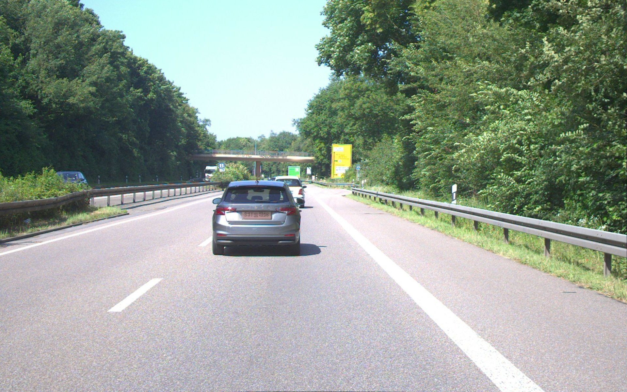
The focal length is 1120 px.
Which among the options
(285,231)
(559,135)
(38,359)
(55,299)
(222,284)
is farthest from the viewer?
(559,135)

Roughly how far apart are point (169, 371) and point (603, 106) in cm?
1494

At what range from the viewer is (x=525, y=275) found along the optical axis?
17.3 metres

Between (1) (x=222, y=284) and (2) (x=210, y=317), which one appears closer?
(2) (x=210, y=317)

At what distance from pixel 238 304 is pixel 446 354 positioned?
4.21 m

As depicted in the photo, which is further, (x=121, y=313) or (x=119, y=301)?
(x=119, y=301)

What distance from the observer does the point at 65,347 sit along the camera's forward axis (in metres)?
9.92

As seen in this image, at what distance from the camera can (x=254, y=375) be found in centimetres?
856

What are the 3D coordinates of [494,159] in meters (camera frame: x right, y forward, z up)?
(4.90, 29.91, 0.85)

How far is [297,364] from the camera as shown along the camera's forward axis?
9.13 metres

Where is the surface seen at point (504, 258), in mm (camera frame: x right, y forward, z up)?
(3512, 20392, -1212)

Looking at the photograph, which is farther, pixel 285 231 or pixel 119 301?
pixel 285 231

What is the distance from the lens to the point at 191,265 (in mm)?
19065

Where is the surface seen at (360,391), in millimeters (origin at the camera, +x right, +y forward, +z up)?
(344, 7859, -1393)

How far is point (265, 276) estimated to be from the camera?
16.9 metres

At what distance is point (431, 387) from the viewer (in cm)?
830

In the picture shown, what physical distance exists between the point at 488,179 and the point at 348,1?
2213cm

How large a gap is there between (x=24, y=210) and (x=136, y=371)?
2076 centimetres

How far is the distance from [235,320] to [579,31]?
10.5 meters

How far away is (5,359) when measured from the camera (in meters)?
9.42

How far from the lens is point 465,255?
21.3 m

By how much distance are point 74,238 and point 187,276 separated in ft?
32.8

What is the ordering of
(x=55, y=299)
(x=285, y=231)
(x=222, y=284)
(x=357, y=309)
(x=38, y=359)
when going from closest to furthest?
1. (x=38, y=359)
2. (x=357, y=309)
3. (x=55, y=299)
4. (x=222, y=284)
5. (x=285, y=231)
